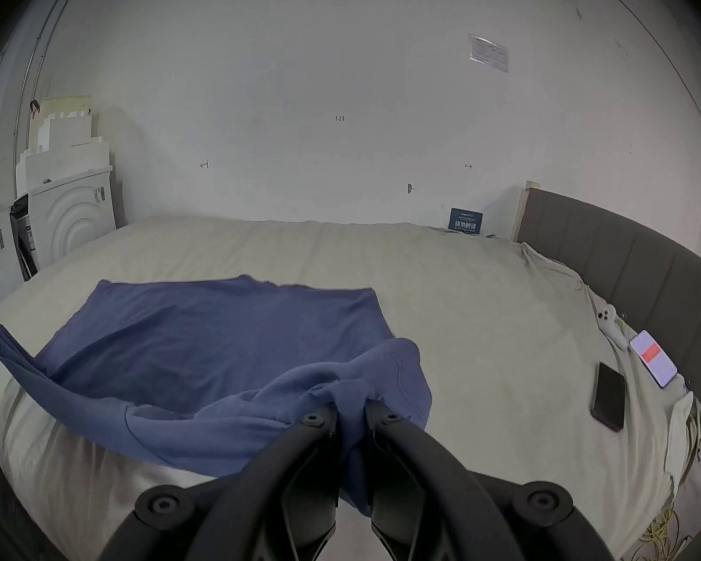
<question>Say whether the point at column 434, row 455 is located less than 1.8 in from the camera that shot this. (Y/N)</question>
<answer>N</answer>
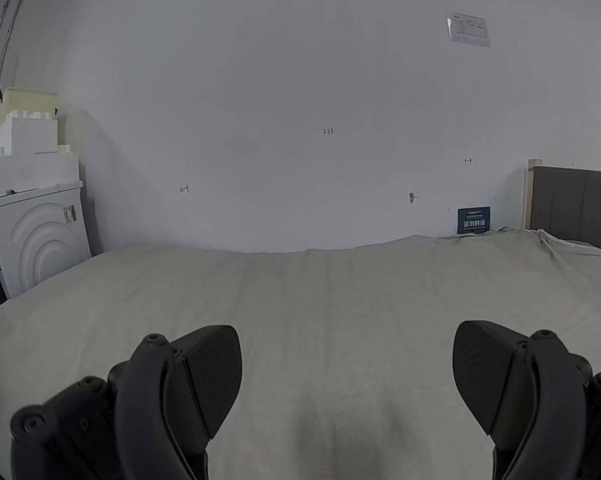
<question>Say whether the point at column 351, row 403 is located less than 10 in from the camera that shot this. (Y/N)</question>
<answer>N</answer>
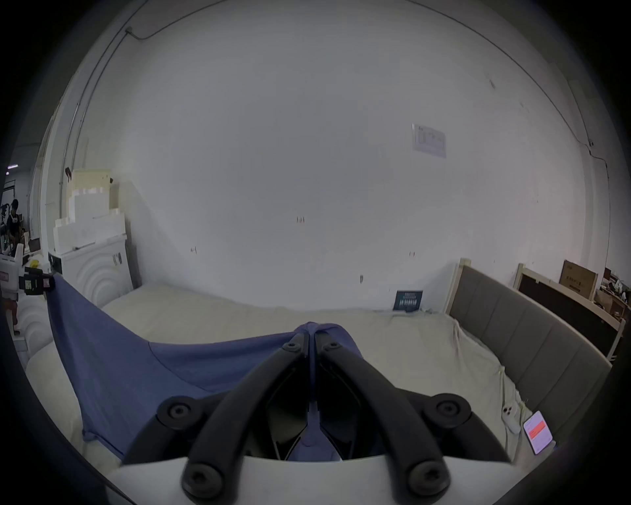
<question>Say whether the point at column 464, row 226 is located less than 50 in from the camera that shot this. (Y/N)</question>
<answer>Y</answer>
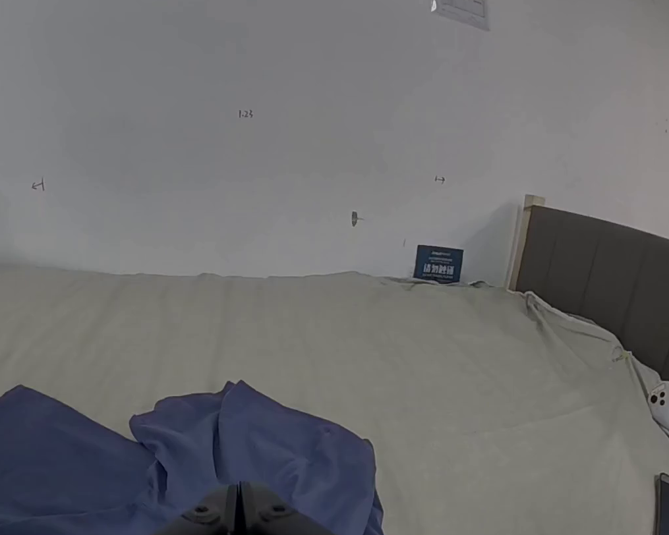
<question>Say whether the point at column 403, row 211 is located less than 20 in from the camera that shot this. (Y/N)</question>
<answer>N</answer>
